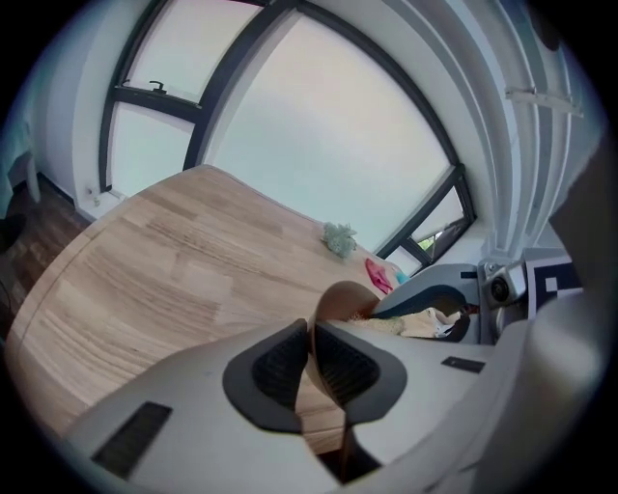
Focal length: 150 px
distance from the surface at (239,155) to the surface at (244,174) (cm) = 11.4
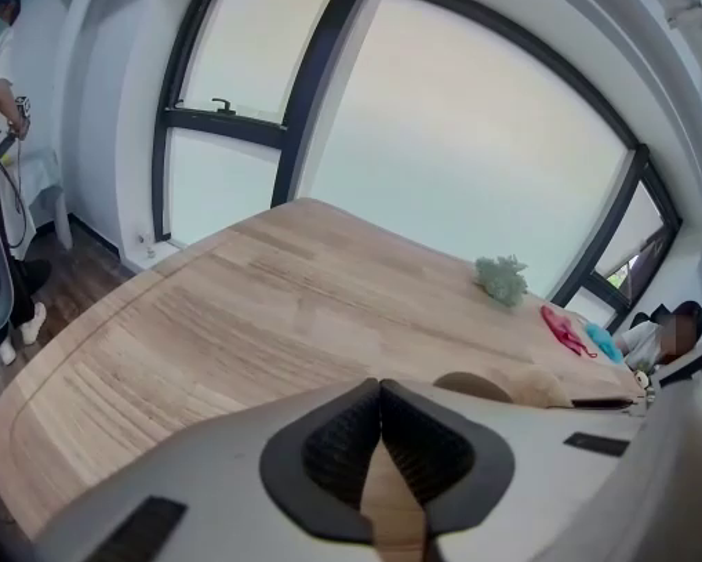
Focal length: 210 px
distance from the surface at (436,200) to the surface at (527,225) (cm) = 50.0
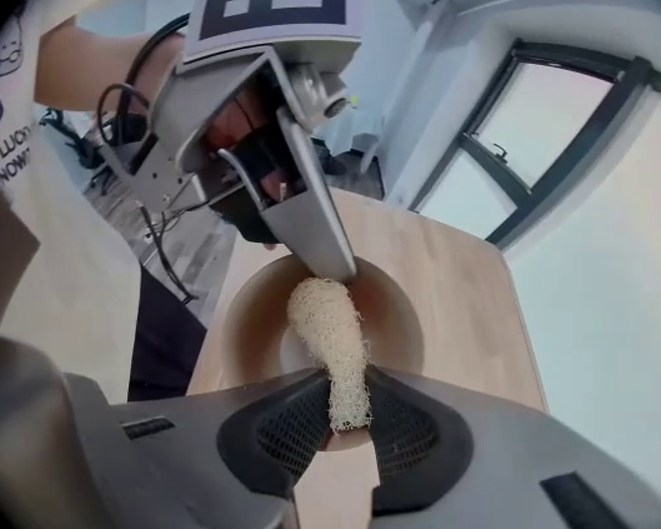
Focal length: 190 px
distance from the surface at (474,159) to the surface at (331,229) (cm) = 145.6
